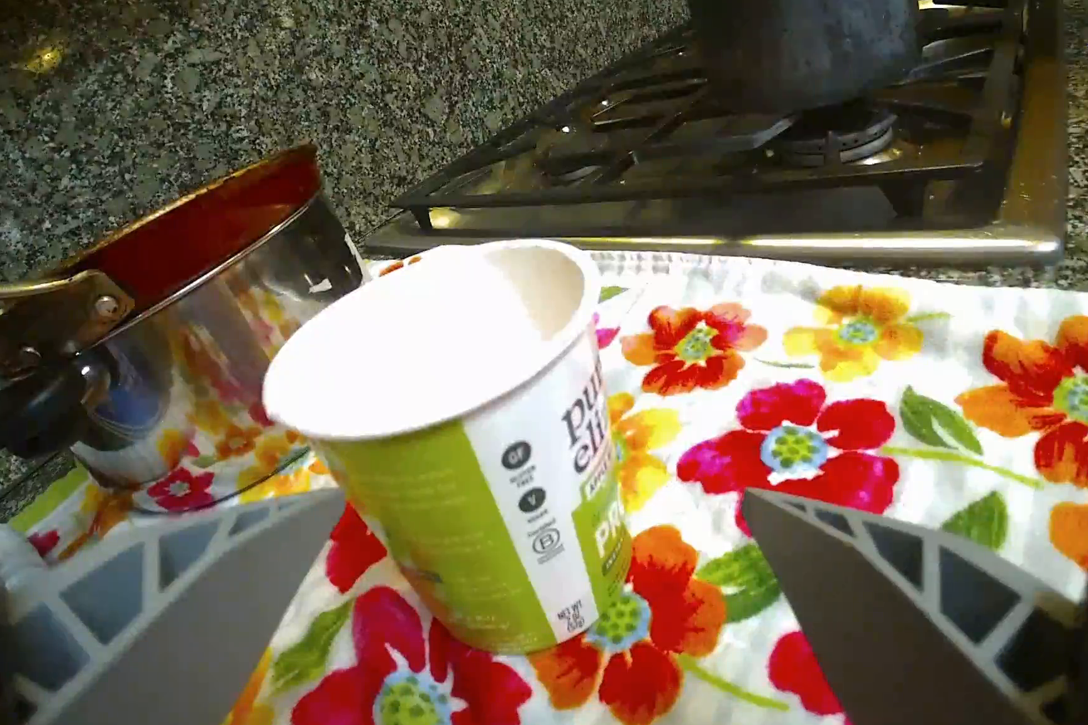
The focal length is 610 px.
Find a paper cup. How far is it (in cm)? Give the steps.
Pixel: (454, 366)
Opposite edges: (422, 259), (466, 642)
Size in the image = sqrt((466 - 422)^2 + (642 - 259)^2) = 386 px
Physical size ≈ 11.2 cm
Distance = focal length * physical size / size in the image = 610 * 11.2 / 386 = 17.7 cm
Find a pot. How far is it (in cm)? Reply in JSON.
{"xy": [135, 353], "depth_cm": 23.9}
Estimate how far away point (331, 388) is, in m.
0.160
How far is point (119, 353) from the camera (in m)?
0.235
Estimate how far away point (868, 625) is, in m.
0.073
